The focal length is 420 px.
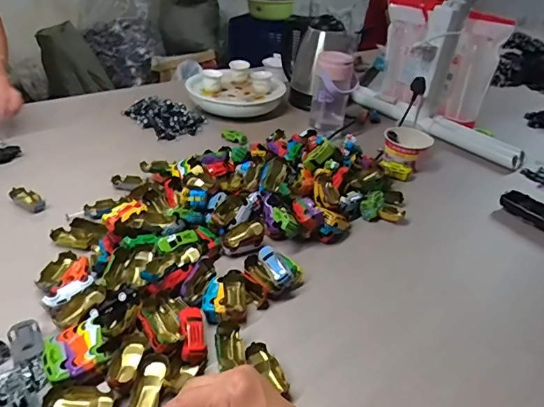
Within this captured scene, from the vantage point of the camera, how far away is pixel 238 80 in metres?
1.136

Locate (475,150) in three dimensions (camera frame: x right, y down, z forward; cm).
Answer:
(42.7, -11.0, 88.0)

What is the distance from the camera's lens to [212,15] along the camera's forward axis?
238.3 cm

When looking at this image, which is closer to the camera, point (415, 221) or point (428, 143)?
point (415, 221)

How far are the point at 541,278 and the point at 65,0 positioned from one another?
2.361 meters

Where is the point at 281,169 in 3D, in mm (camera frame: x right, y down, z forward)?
(15, -58, 703)

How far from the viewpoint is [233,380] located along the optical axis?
30.3cm

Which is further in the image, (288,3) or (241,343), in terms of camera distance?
(288,3)

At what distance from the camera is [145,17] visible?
2356 mm

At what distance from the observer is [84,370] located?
0.429 metres

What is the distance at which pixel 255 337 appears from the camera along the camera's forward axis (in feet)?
1.593

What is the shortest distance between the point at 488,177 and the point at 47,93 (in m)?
1.968

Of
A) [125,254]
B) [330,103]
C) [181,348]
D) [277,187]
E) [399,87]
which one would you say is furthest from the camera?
[399,87]

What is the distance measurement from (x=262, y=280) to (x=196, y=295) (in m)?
0.091

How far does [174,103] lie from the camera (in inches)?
40.23

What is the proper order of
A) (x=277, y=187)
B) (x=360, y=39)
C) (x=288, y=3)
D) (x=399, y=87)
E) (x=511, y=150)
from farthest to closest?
(x=288, y=3)
(x=360, y=39)
(x=399, y=87)
(x=511, y=150)
(x=277, y=187)

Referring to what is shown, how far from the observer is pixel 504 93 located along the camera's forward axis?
1.060 m

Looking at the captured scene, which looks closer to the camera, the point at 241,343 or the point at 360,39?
the point at 241,343

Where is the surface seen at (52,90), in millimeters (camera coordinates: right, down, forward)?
(-1016, -524, 1944)

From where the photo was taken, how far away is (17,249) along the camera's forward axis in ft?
2.003

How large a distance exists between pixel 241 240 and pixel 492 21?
1.961 ft

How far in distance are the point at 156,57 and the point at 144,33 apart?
5.59 inches

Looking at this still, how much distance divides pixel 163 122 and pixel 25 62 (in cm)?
157.7
